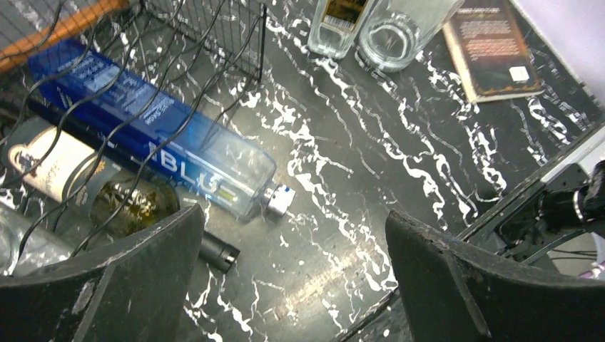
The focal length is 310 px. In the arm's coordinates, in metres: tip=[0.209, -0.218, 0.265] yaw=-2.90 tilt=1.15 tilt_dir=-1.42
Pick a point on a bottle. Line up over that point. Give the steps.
Bottle: pixel (341, 14)
Where the gripper would land: (256, 239)
Offset right in the picture ≈ 0.089 m
Offset up in the picture ≈ 0.269 m
Picture right, in the arm's axes = (cos(yaw), sin(yaw)) = (cos(-2.90), sin(-2.90)) = (-0.971, -0.239)
Picture up, in the arm's axes = (-sin(yaw), cos(yaw)) = (0.239, -0.971)
Move = offset right * picture right + offset up * picture up = 0.089 * (-0.971, -0.239) + 0.269 * (0.239, -0.971) = (-0.022, -0.282) m
Goal = tip + move = (0.209, -0.218) + (-0.022, -0.282) = (0.187, -0.500) m
Distance to move = sqrt((-0.022)^2 + (-0.282)^2) = 0.283 m
Lined up before the move (within 0.02 m)? 0.283 >= 0.02, so no
